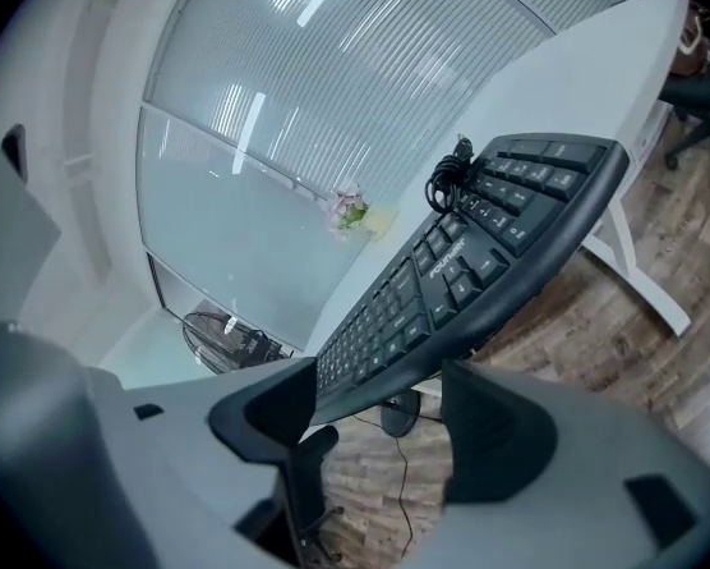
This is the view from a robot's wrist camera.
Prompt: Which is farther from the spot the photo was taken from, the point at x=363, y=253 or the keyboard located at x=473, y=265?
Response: The point at x=363, y=253 is farther.

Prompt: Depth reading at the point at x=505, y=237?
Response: 8 centimeters or so.

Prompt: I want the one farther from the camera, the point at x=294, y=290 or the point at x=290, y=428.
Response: The point at x=294, y=290 is further away.

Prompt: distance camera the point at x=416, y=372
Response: The depth is 10 centimeters.

